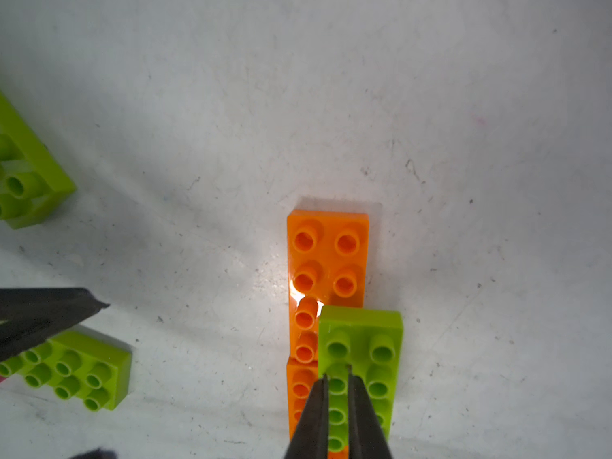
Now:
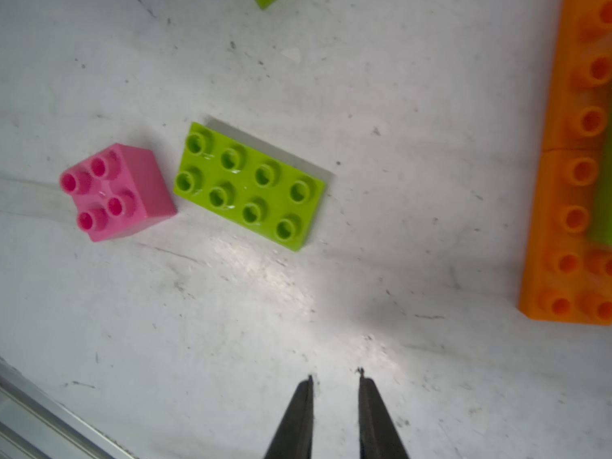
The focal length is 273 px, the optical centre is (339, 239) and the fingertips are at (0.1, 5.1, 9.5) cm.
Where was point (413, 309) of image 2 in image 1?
[221, 436]
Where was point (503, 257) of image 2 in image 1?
[278, 407]
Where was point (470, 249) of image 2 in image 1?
[253, 401]
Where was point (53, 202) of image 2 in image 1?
out of view
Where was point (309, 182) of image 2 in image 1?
[106, 368]
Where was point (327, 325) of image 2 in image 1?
[161, 444]
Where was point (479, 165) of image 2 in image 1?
[246, 346]
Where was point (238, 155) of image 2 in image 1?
[39, 354]
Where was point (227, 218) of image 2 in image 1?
[49, 389]
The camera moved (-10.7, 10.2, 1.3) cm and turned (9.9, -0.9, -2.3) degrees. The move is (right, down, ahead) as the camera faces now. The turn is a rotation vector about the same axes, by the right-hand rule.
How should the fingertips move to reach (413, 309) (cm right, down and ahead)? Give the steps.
In image 1: (221, 436)
Lens distortion: small
Without the rotation = (221, 436) rotated by (-9.9, 0.9, 2.3) degrees = (198, 511)
Disparity in x = 198 - 413 = -215 px
Pixels from centre = 198 - 339 = -141 px
Depth = (focal length * move right - pixels from centre * move ahead) / disparity = (273 * (-10.7) - (-141) * 1.3) / (-215) = (-2921.1 - (-183.3)) / (-215) = -2737.8 / (-215) = 12.7 cm
Right of the camera ~ 3.4 cm
Down from the camera ~ 3.0 cm
Offset = (right, down, depth) - fingertips = (3.4, 3.0, 12.7) - (0.1, 5.1, 9.5) = (3.3, -2.1, 3.2) cm
Would the fingertips close on that exact spot? no
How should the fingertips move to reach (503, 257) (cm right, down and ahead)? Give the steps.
In image 1: (278, 407)
Lens distortion: small
Without the rotation = (278, 407) rotated by (-9.9, 0.9, 2.3) degrees = (266, 477)
Disparity in x = 266 - 503 = -237 px
Pixels from centre = 266 - 339 = -73 px
Depth = (focal length * move right - pixels from centre * move ahead) / disparity = (273 * (-10.7) - (-73) * 1.3) / (-237) = (-2921.1 - (-94.9)) / (-237) = -2826.2 / (-237) = 11.9 cm
Right of the camera = (x - centre x) * depth / focal length = (503 - 339) * 11.9 / 273 = 7.1 cm
Down from the camera = (y - centre y) * depth / focal length = (257 - 239) * 11.9 / 273 = 0.8 cm
Offset = (right, down, depth) - fingertips = (7.1, 0.8, 11.9) - (0.1, 5.1, 9.5) = (7.0, -4.3, 2.4) cm
Would the fingertips close on that exact spot? no
